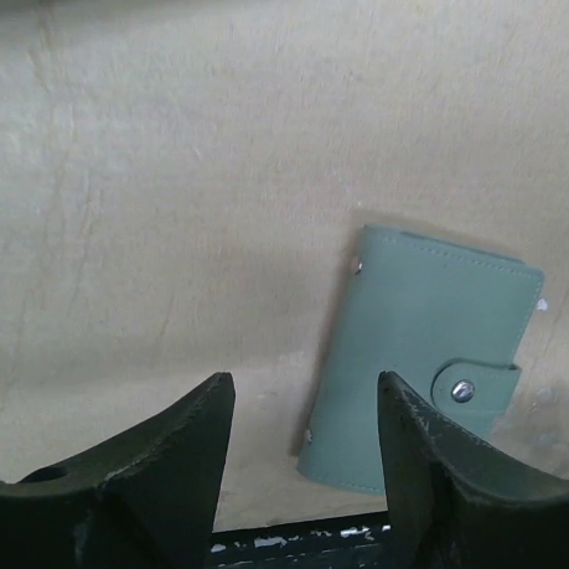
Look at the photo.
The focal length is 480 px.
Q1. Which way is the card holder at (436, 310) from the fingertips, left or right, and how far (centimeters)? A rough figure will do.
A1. Approximately 5 cm right.

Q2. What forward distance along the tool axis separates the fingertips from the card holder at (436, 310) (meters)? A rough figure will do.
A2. Roughly 0.04 m.

